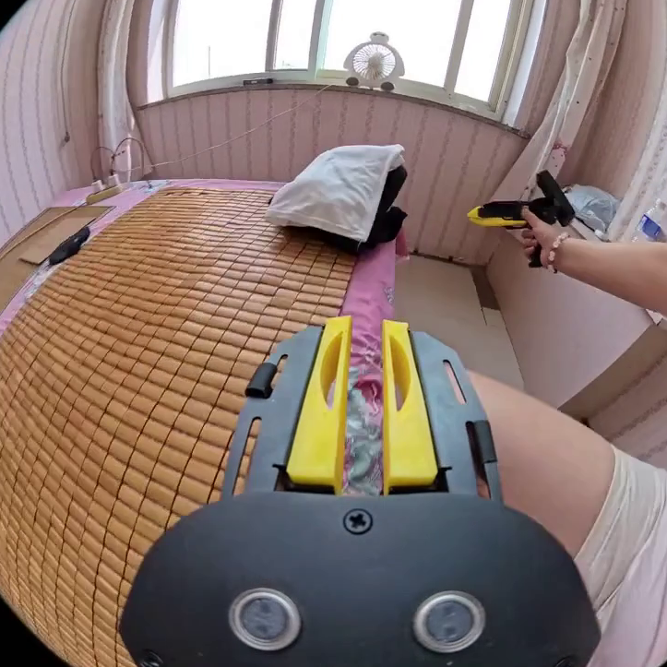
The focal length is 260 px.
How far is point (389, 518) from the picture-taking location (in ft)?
0.153

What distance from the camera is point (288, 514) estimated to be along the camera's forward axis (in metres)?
0.049

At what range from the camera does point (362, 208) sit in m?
0.633

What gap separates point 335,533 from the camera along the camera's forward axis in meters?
0.045

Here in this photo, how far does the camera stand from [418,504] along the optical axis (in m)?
0.048
